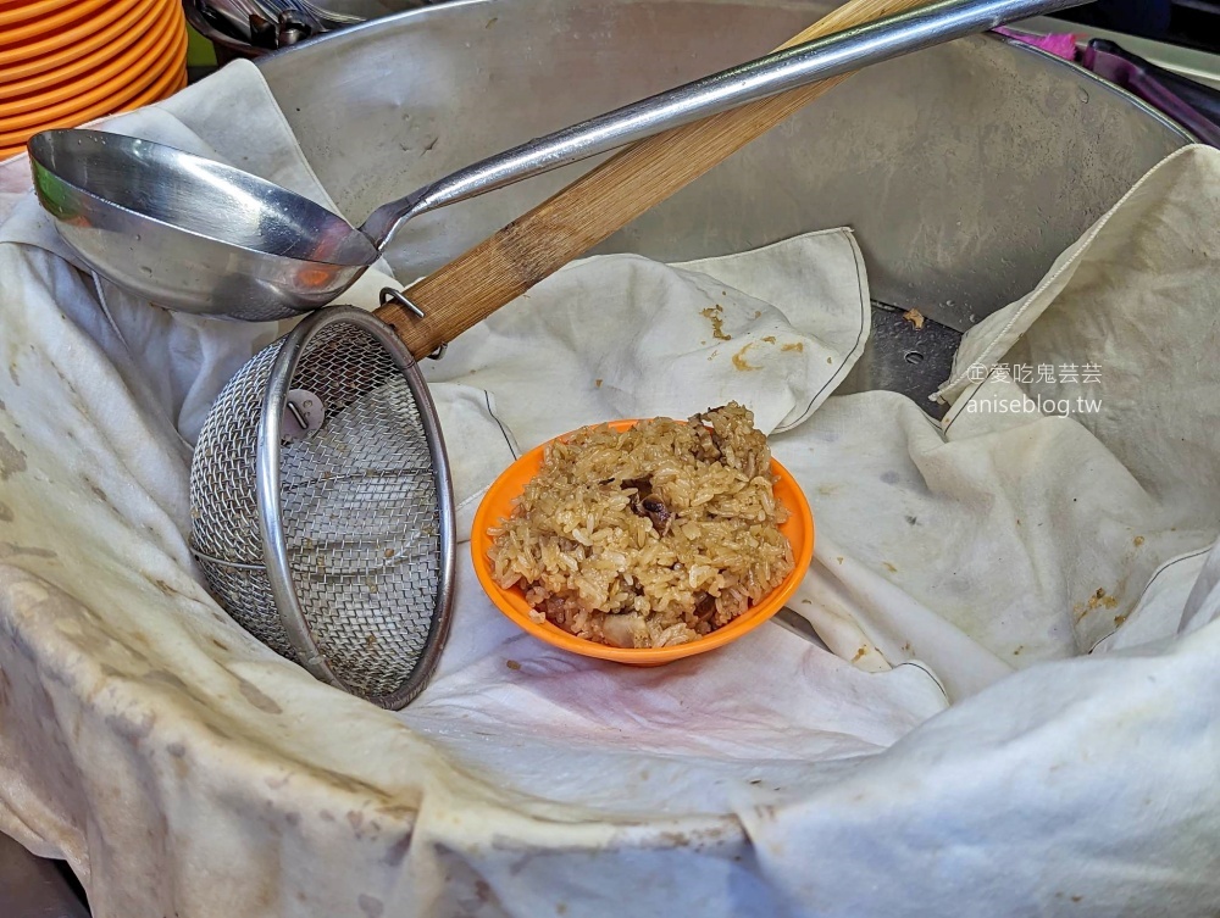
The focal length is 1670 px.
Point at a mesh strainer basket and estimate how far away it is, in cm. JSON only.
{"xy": [330, 507], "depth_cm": 62.0}
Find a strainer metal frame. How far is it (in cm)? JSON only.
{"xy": [273, 500], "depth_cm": 52.4}
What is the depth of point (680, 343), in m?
0.713
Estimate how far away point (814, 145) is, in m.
0.751
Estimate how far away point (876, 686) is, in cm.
57.0
